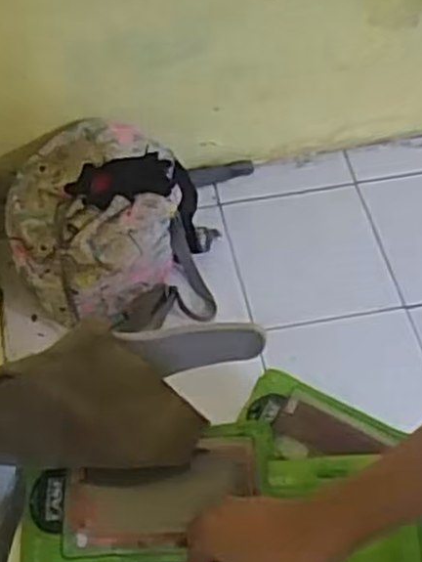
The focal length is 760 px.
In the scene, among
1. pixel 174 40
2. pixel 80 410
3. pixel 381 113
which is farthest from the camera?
pixel 381 113

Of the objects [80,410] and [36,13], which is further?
[36,13]

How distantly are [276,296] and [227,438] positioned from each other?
83.2 centimetres

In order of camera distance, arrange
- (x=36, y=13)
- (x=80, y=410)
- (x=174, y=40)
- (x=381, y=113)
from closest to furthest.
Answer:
1. (x=80, y=410)
2. (x=36, y=13)
3. (x=174, y=40)
4. (x=381, y=113)

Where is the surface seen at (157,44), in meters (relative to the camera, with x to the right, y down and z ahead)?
(-0.094, -0.413, 1.310)

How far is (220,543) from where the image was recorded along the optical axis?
0.534 meters

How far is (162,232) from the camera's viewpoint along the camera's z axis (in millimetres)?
1331

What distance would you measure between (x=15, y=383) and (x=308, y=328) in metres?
0.908

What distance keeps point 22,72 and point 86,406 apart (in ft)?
2.695

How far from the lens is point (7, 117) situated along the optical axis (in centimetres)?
133.6

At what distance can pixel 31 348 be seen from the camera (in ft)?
4.535

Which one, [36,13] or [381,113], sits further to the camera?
[381,113]

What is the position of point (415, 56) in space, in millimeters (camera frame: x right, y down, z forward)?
(387, -433, 1501)

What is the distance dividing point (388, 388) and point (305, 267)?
0.886 ft

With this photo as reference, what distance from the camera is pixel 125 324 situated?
4.592 feet

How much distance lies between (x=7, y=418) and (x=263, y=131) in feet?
3.487

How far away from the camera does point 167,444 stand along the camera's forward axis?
646 millimetres

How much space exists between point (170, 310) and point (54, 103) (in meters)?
0.440

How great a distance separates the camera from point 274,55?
1399 millimetres

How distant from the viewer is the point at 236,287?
1.479 m

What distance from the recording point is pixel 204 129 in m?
1.501

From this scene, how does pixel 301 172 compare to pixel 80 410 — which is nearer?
pixel 80 410

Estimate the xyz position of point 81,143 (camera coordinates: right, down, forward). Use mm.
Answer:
(-237, -251, 1363)
